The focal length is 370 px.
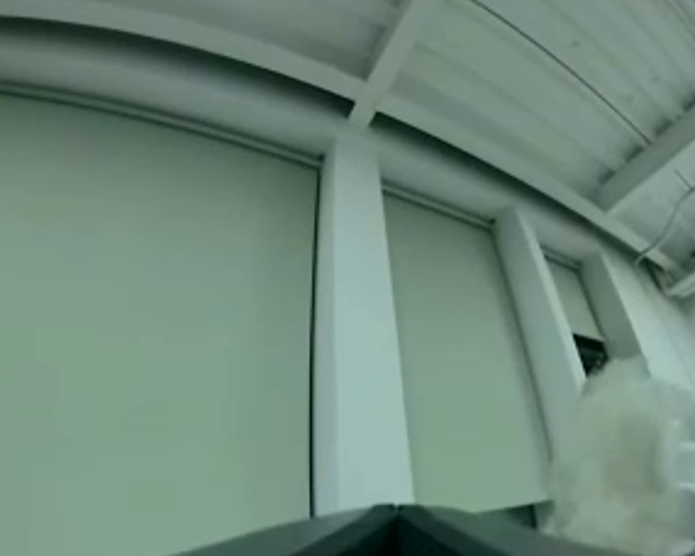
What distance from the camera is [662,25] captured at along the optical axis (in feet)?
4.15

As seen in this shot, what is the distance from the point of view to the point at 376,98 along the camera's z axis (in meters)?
1.53

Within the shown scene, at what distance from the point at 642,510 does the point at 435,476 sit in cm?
107.2

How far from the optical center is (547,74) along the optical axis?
1.54 metres

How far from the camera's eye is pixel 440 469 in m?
1.03

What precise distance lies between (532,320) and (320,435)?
3.775 ft

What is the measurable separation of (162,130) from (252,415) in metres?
1.12

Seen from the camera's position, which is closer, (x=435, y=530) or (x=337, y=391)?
(x=435, y=530)

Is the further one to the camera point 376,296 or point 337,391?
point 376,296

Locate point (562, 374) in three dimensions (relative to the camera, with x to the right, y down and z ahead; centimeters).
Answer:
(88.2, 38.5, 131.8)

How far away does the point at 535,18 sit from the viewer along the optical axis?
1.36 m

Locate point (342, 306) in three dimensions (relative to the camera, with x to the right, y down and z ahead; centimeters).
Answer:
(-1.5, 8.1, 107.2)

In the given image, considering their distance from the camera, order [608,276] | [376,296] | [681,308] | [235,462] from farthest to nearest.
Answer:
1. [681,308]
2. [608,276]
3. [376,296]
4. [235,462]

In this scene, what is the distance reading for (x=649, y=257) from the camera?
2352mm

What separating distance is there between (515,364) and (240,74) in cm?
168.0

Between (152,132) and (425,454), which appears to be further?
(152,132)

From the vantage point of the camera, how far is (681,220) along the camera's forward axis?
7.024 ft

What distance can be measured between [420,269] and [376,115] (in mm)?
769

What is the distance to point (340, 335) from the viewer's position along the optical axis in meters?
1.01

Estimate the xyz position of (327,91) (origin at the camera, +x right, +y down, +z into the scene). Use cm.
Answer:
(-10.2, -85.5, 163.5)

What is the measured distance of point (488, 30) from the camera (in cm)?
141.4

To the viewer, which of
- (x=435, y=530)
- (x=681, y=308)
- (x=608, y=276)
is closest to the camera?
(x=435, y=530)

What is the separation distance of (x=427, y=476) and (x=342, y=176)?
1115mm
